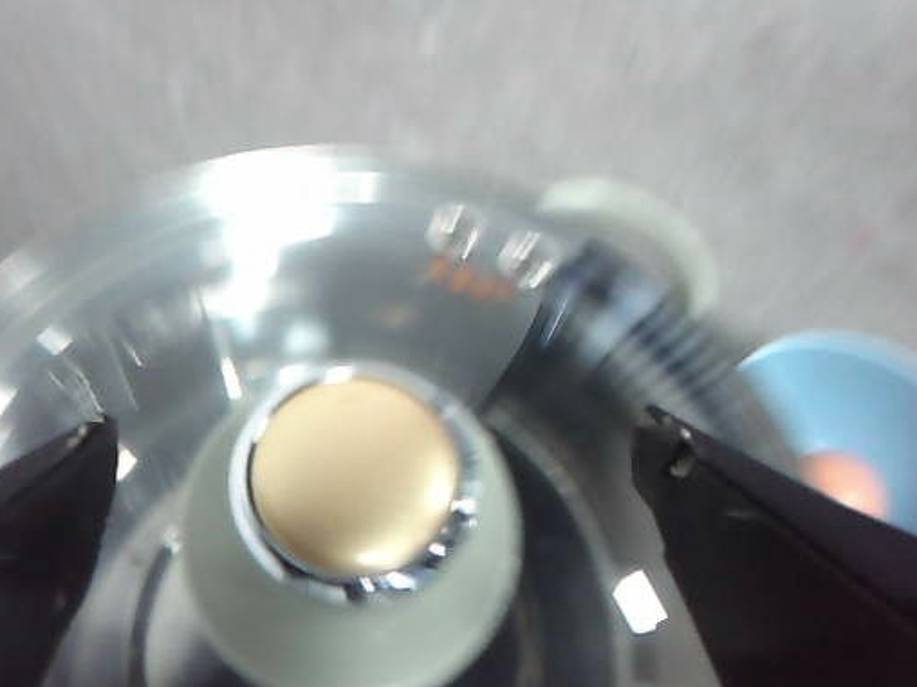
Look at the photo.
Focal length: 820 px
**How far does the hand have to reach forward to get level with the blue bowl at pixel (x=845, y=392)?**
0.196 metres

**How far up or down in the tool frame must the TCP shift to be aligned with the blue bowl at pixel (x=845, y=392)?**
0.099 metres down

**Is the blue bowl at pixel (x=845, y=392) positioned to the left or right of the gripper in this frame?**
right

